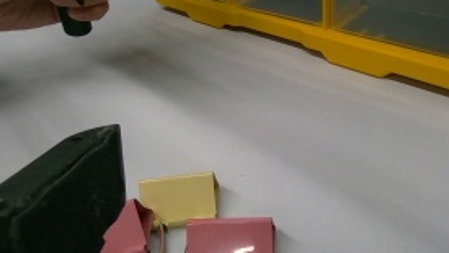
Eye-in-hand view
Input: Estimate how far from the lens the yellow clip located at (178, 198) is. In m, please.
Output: 0.191 m
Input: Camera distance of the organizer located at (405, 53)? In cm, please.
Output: 26.2 cm
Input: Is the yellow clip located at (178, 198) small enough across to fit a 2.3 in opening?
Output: Yes
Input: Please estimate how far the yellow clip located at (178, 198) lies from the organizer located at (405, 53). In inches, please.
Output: 7.5 in
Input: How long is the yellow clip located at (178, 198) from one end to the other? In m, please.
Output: 0.040 m
